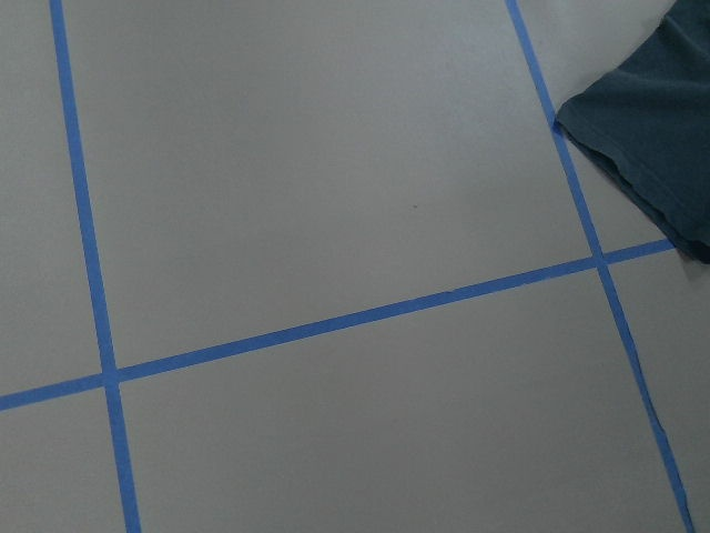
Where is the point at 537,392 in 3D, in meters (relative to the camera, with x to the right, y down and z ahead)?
(0.145, 0.098, 0.411)

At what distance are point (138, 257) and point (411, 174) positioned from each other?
0.230 metres

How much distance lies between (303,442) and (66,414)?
173 mm

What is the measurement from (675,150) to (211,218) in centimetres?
41.3

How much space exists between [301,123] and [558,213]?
233 mm

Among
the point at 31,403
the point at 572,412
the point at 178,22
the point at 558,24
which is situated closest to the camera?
the point at 31,403

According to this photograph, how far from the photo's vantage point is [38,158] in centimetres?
40.8

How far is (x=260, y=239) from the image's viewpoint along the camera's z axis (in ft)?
1.354

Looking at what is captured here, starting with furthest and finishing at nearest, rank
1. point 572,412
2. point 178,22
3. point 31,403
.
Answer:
1. point 178,22
2. point 572,412
3. point 31,403

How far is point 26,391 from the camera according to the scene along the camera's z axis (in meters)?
0.373

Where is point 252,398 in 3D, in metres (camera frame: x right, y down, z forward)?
(-0.077, 0.097, 0.388)

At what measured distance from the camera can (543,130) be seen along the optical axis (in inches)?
18.08

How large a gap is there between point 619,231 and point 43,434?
48.2 centimetres

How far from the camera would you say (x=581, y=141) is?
1.499 feet

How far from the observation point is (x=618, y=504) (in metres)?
0.400

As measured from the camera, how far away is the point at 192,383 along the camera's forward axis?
0.385 m

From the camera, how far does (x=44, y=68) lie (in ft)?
1.389

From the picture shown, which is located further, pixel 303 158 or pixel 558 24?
pixel 558 24

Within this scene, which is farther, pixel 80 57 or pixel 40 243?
pixel 80 57

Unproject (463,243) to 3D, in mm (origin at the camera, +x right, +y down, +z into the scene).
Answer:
(90, -21, 430)

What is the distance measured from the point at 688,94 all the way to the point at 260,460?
0.496 meters

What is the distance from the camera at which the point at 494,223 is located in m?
0.436

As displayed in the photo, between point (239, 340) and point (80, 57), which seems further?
point (80, 57)
